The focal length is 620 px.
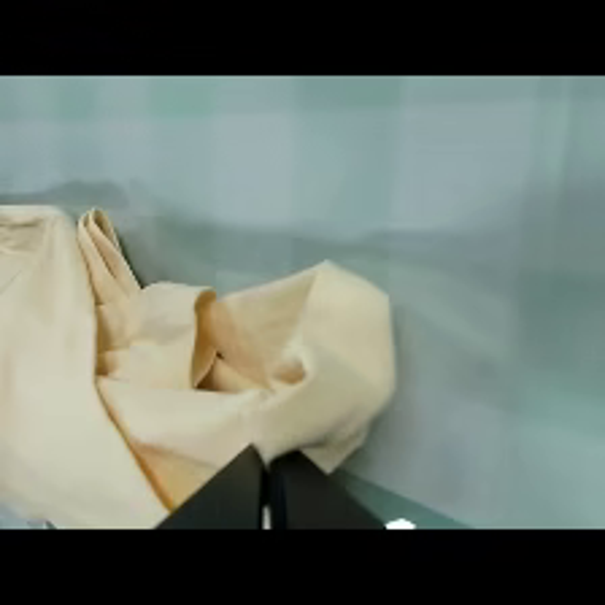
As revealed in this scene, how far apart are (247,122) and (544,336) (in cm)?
11.8

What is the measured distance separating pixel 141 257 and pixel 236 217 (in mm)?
66

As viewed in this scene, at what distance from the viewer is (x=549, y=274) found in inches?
5.83

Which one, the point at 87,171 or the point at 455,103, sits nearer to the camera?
the point at 455,103

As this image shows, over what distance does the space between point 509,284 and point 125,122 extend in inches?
6.87

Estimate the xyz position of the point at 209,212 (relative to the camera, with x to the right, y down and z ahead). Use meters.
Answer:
(-0.020, -0.047, 0.234)

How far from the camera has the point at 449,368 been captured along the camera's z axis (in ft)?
0.572

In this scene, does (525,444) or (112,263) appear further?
(112,263)

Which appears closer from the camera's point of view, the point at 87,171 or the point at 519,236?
the point at 519,236

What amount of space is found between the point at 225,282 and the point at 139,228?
0.057m

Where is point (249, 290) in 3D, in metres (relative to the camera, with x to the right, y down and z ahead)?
(-0.004, -0.016, 0.209)

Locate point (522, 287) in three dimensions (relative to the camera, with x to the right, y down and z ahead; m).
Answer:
(0.064, -0.012, 0.154)

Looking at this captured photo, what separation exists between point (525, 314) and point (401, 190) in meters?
0.048

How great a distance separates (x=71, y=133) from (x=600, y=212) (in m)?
0.234

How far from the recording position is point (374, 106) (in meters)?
0.172

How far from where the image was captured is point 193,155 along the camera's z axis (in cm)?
23.3

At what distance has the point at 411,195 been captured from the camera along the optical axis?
0.171 meters

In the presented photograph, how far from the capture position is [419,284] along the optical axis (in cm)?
17.5

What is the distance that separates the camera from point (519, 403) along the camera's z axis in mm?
161

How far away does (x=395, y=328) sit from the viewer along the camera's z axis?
0.185 metres

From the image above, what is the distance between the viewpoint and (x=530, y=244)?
150 millimetres
